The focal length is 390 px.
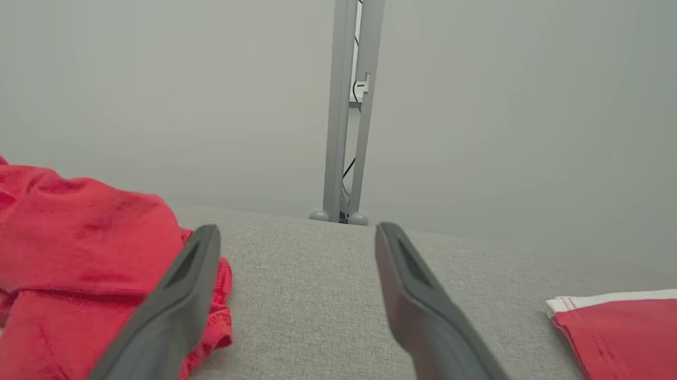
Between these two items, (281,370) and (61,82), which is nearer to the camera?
(281,370)

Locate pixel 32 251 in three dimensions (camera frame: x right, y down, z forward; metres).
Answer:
(-0.152, 0.030, 0.173)

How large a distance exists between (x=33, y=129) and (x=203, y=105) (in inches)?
14.24

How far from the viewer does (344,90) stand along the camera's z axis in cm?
66.3

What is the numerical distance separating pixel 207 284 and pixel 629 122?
2.472ft

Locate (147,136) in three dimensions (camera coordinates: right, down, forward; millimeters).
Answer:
(-363, -102, 696)

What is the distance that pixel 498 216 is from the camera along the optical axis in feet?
2.40

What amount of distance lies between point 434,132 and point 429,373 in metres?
0.64

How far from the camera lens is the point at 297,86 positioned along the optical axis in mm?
657

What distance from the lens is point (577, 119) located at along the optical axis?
65.4cm

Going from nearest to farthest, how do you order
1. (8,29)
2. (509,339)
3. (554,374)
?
(554,374) < (509,339) < (8,29)

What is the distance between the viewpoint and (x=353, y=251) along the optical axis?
383 mm

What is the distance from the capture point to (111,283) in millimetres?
183

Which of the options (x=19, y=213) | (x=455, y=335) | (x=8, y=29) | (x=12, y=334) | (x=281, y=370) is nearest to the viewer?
(x=455, y=335)

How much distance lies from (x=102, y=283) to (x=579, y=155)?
719 millimetres

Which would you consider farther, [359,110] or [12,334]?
[359,110]

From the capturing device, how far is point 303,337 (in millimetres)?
259

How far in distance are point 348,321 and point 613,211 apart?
633 mm

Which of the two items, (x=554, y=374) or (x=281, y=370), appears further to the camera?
(x=554, y=374)

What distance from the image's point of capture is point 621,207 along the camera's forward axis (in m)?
0.70

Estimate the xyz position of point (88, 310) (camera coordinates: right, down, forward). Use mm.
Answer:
(-122, 59, 173)

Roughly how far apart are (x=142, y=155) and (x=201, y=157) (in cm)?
12.1

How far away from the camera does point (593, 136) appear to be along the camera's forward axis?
66.2cm
